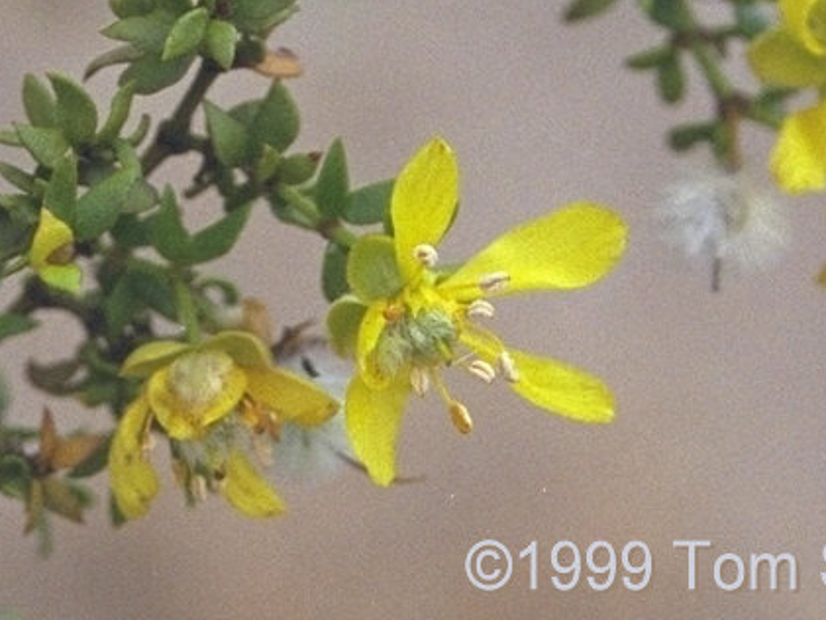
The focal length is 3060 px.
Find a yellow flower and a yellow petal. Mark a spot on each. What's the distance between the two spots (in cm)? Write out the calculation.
Yellow flower: at (454, 307), depth ≈ 17.2 cm
Yellow petal: at (544, 254), depth ≈ 17.6 cm
Difference across the image ≈ 0.6 cm
Depth difference = 17.6 - 17.2 = 0.4 cm
Distance = √(difference across the image² + depth difference²) = √(0.6² + 0.4²) = 0.7 cm
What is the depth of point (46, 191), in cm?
16.5
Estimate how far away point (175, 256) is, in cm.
17.3
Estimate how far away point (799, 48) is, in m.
0.189
